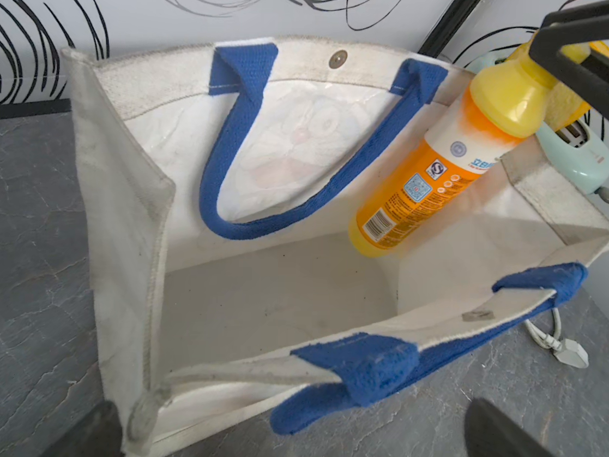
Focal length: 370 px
What is the remaining forward travel for the fingers to reach the orange dish soap bottle seen at [497, 114] in millimeters? No need to be exact. Format: JSON Answer: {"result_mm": 174}
What horizontal-and-vertical displacement aligns the gripper with the orange dish soap bottle seen at [497, 114] in millimeters? No need to be exact. Format: JSON Count right and down as positive. Answer: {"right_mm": 134, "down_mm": -31}
